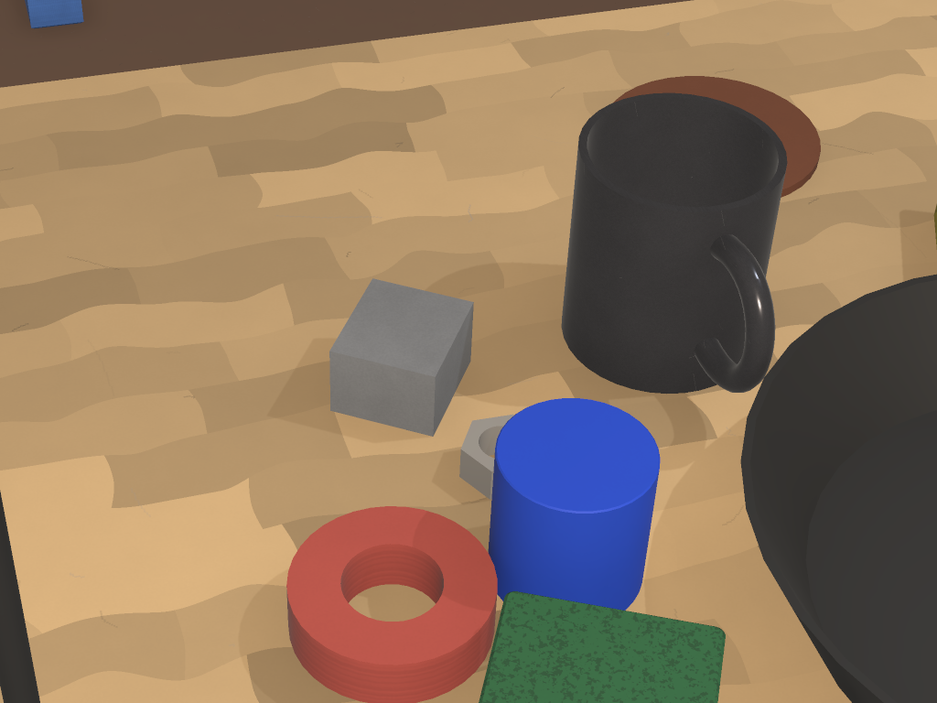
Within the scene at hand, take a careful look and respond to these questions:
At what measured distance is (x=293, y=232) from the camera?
71.6 cm

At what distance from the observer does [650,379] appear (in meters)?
0.648

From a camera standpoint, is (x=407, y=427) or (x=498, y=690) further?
(x=407, y=427)

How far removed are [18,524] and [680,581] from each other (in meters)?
0.219

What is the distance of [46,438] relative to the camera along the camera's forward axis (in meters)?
0.621

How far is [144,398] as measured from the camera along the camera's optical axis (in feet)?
2.096

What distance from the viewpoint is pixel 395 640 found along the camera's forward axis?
0.535 metres

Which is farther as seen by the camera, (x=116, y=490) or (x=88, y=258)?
(x=88, y=258)

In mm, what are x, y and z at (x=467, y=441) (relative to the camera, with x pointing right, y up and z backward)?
(0, -31, -609)

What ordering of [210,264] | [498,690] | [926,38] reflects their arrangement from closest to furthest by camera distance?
1. [498,690]
2. [210,264]
3. [926,38]

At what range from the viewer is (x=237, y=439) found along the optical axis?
0.625 m

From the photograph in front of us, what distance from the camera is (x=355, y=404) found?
2.072 ft

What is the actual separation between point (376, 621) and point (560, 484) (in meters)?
0.069

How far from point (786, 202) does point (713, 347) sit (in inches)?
5.27

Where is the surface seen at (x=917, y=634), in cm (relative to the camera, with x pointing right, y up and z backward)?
(14.2, -8.9, -56.4)

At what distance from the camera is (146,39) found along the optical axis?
2.475 m

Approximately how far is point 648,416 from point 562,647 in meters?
0.144
